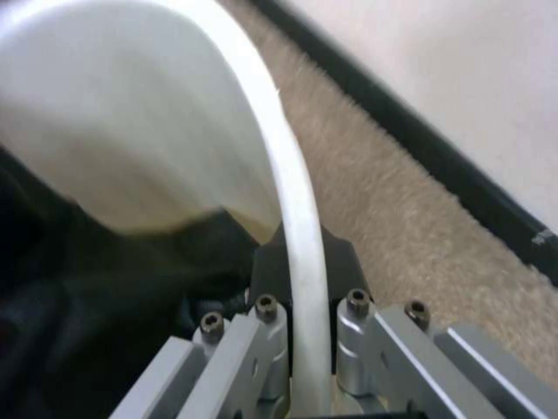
Not the pixel distance, the real one: how far is the point at [313, 155] from the point at [437, 305]? Roughly is fine.
My estimate is 23 centimeters.
Compare the depth of the point at [468, 276] and the point at [44, 48]. Which is farther?
My answer is the point at [468, 276].
Camera-wise, the point at [506, 53] or the point at [313, 155], which is closer?
It's the point at [506, 53].
